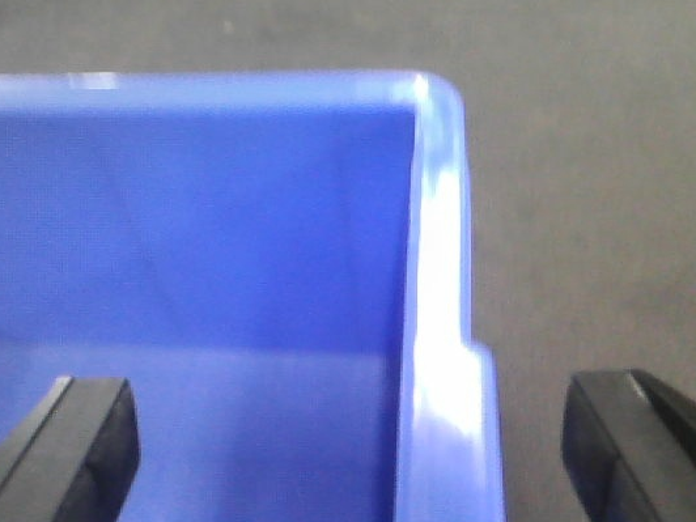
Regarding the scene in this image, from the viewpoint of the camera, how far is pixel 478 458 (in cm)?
15.9

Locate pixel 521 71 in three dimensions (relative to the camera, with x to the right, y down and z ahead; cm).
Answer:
(14.8, -16.2, 55.1)

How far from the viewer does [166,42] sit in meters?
0.648

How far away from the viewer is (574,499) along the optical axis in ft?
1.059

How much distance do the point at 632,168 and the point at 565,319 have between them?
5.83 inches

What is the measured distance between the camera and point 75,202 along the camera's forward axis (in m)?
0.300

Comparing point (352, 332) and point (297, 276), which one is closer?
point (297, 276)

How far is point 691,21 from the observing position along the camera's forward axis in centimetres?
57.7

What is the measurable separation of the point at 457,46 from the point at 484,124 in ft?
0.379

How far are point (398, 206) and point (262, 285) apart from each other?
9.2cm

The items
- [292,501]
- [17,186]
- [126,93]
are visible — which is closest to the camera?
[126,93]

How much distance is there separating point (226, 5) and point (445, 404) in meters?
0.618

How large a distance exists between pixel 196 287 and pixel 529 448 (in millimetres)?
192

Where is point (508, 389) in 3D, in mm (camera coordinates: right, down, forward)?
(89, 71, 362)

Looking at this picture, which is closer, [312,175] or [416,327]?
[416,327]

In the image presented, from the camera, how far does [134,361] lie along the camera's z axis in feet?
1.254

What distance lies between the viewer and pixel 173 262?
327mm

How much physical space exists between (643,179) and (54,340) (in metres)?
0.404

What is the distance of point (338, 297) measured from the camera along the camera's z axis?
0.336 metres

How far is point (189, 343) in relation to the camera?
1.252 feet

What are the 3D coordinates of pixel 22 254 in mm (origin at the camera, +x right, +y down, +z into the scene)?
(-168, -3, 333)

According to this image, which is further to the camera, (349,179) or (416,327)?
(349,179)

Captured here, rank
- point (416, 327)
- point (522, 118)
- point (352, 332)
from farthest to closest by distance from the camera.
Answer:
1. point (522, 118)
2. point (352, 332)
3. point (416, 327)
